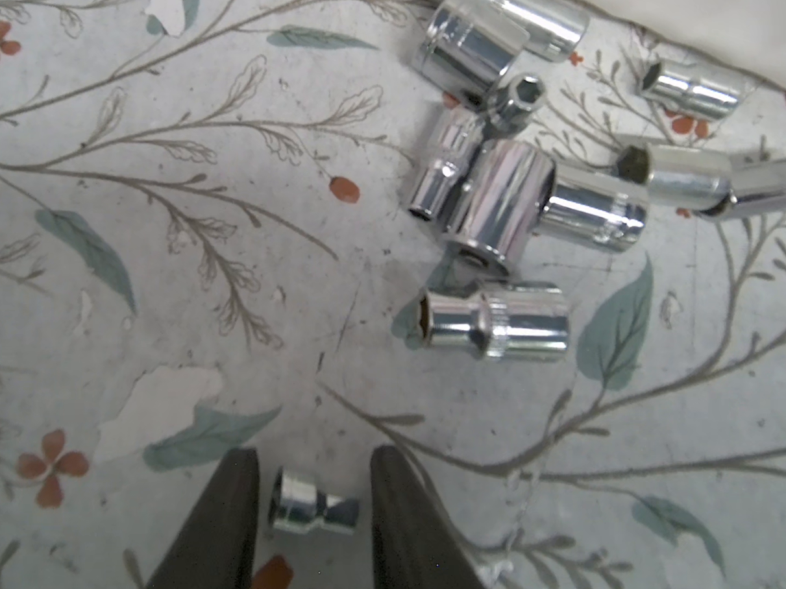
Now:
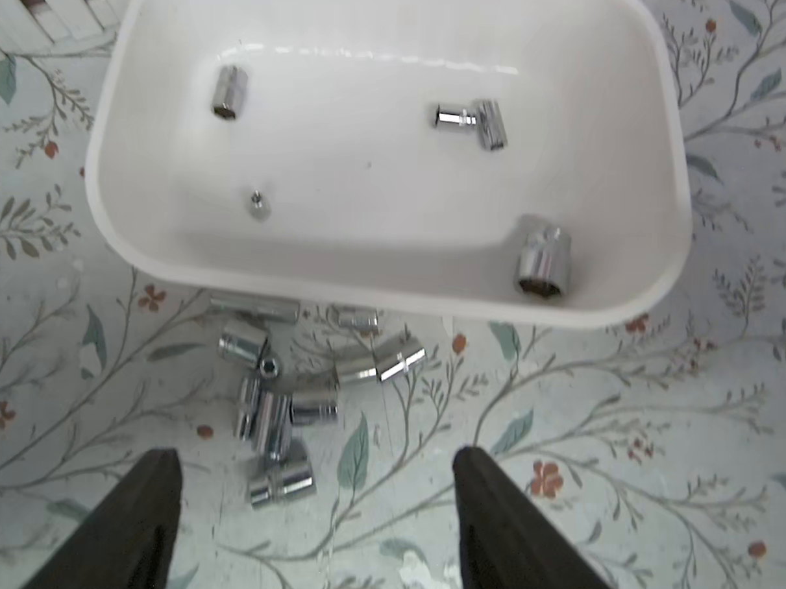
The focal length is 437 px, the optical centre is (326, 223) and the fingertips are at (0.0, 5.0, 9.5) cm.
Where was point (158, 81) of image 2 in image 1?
out of view
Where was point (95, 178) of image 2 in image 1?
out of view
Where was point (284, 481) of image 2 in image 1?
[508, 315]
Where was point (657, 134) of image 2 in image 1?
out of view
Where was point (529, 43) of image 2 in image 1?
out of view
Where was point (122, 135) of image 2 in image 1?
out of view
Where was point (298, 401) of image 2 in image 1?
[567, 177]
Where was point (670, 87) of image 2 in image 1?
out of view
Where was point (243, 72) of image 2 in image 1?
out of view
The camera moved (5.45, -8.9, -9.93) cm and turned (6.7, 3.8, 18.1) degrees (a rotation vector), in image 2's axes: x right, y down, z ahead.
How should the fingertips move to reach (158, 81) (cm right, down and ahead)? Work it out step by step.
In image 1: out of view, so can't triangulate
Depth by eye ≈ 21.8 cm
Right of the camera ≈ -8.3 cm
Down from the camera ≈ -6.6 cm
From the fingertips = (right, down, depth) - fingertips = (-8.3, -6.6, 21.8) - (0.0, 5.0, 9.5) = (-8.3, -11.6, 12.3) cm
Would the fingertips close on that exact spot? no
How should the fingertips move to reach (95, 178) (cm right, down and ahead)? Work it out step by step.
In image 1: out of view, so can't triangulate
Depth by eye ≈ 17.6 cm
Right of the camera ≈ -9.2 cm
Down from the camera ≈ -1.7 cm
From the fingertips = (right, down, depth) - fingertips = (-9.2, -1.7, 17.6) - (0.0, 5.0, 9.5) = (-9.2, -6.7, 8.1) cm
Would the fingertips close on that exact spot? no
